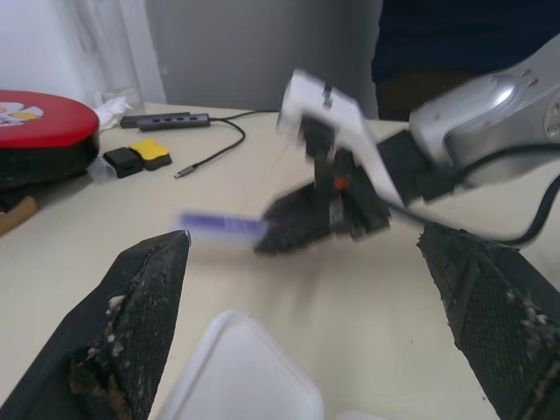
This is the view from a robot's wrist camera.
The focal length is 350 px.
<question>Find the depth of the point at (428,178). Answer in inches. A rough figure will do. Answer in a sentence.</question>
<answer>The distance from the camera to the point at (428,178) is 9 inches.</answer>
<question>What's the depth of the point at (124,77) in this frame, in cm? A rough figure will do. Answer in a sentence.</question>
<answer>The point at (124,77) is at a depth of 65 centimeters.</answer>
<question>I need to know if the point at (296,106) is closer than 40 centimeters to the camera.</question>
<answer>Yes.</answer>
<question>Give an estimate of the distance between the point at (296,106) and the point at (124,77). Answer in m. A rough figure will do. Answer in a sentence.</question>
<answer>The distance of the point at (296,106) from the point at (124,77) is about 0.58 meters.</answer>
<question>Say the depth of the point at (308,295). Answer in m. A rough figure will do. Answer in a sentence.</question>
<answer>The depth of the point at (308,295) is 0.27 meters.</answer>
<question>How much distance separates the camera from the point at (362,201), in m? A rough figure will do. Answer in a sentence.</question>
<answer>The distance between the lens and the point at (362,201) is 0.22 meters.</answer>
